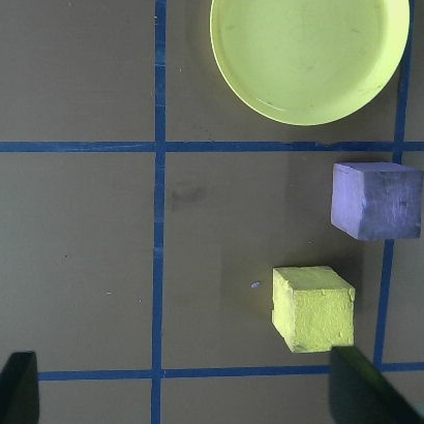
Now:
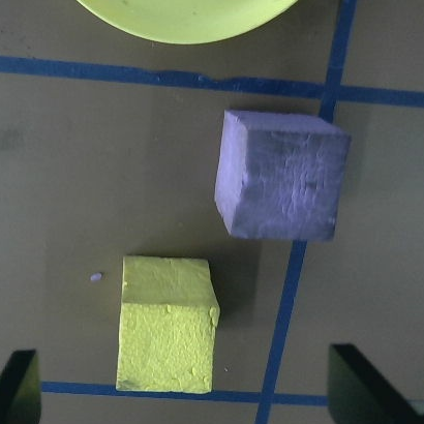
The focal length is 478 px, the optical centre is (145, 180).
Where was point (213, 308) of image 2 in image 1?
[351, 289]
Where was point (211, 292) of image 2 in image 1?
[343, 281]
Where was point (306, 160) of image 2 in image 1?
[399, 188]
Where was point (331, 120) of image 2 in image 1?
[401, 163]
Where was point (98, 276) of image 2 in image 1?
[257, 284]
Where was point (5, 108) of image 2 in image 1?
[195, 174]
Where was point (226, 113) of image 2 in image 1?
[337, 165]
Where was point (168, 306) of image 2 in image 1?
[322, 290]
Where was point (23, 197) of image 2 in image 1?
[206, 231]
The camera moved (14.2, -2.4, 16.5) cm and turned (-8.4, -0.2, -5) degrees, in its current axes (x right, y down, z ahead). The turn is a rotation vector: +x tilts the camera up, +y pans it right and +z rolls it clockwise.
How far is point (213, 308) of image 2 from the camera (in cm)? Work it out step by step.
In image 1: (351, 289)
Lens distortion: small
With the camera's turn undone = (351, 289) rotated by (8.4, 0.2, 5) degrees = (341, 234)
Disparity in x = 341 - 213 = 128 px
Pixels from centre = 341 - 145 = 196 px
Depth = (focal length × move right - pixels from centre × move ahead) / disparity = (478 × 14.2 - 196 × 16.5) / 128 = (6787.6 - 3234) / 128 = 3553.6 / 128 = 27.8 cm
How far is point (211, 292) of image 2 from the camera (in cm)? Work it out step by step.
In image 1: (343, 281)
Lens distortion: small
With the camera's turn undone = (343, 281) rotated by (8.4, 0.2, 5) degrees = (334, 226)
Disparity in x = 334 - 211 = 123 px
Pixels from centre = 334 - 145 = 189 px
Depth = (focal length × move right - pixels from centre × move ahead) / disparity = (478 × 14.2 - 189 × 16.5) / 123 = (6787.6 - 3118.5) / 123 = 3669.1 / 123 = 29.8 cm
